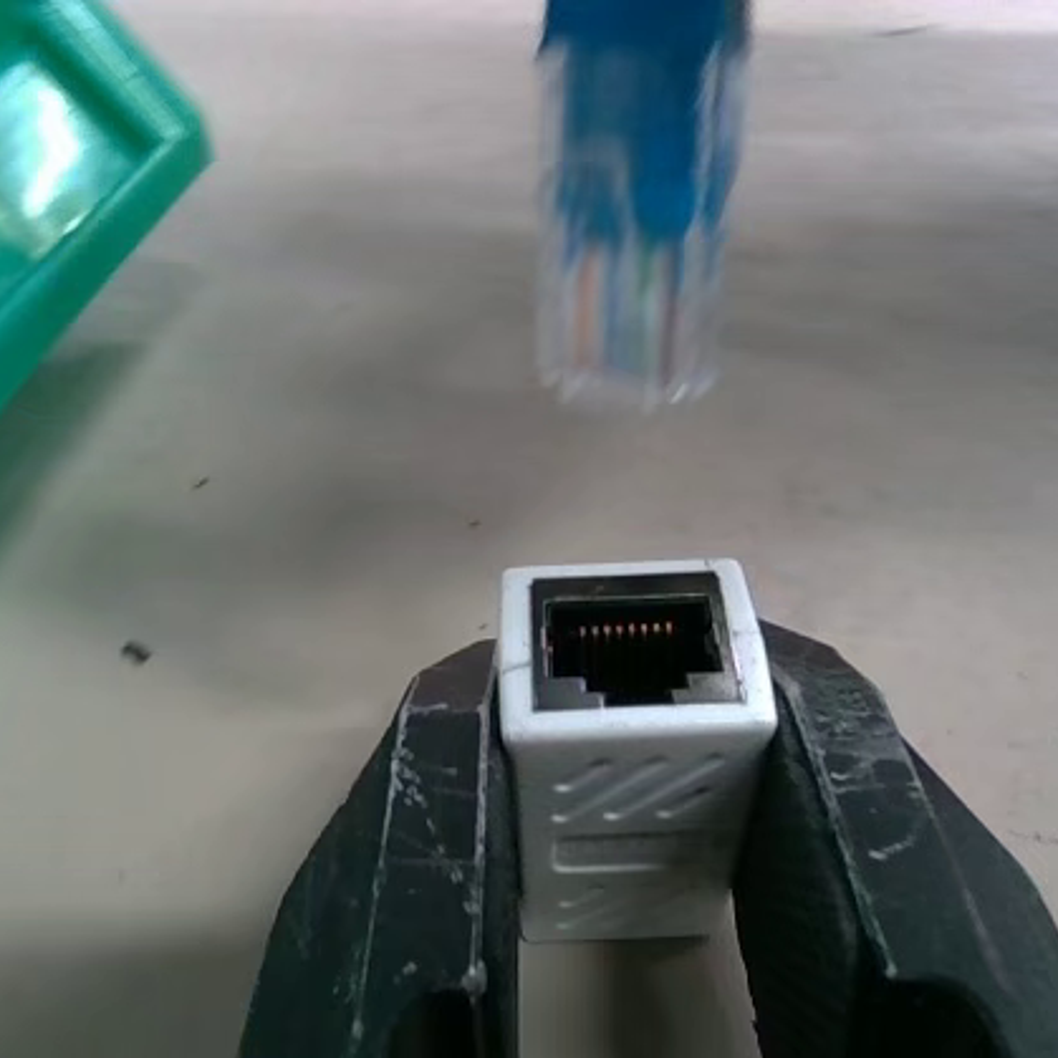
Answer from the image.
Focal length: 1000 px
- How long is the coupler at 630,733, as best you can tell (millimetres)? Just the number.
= 34
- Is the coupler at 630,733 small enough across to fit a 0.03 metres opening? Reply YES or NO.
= YES.
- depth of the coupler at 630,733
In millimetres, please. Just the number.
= 75
